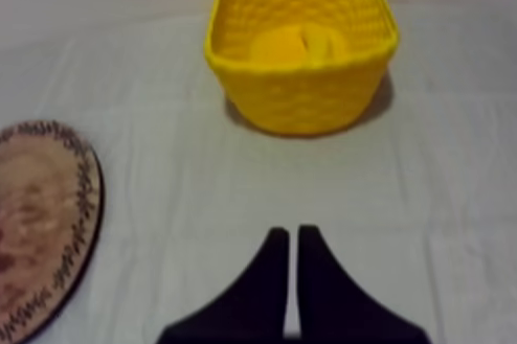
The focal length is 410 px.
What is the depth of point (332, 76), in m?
0.34
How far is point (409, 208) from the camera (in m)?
0.37
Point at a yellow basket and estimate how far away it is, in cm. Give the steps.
Position in the image: (301, 105)
Edge pixels: (204, 52), (394, 52)
Apparent size = 394 − 204 = 190 px
Actual size ≈ 16.8 cm
Distance from the camera = focal length × actual size / apparent size = 410 × 16.8 / 190 = 36.3 cm
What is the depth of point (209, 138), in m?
0.42
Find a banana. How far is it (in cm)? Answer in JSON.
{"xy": [321, 48], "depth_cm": 49.8}
